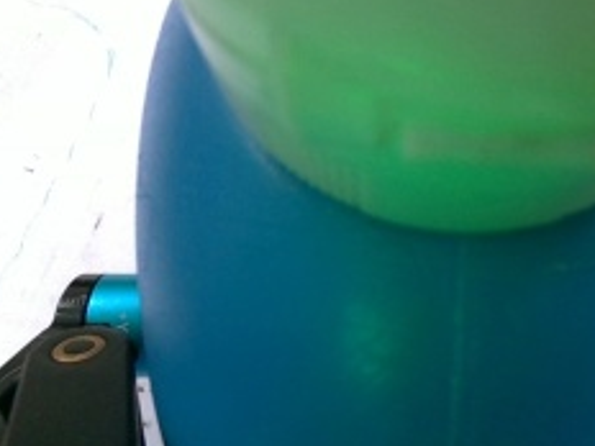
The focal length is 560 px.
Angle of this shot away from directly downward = 20 deg
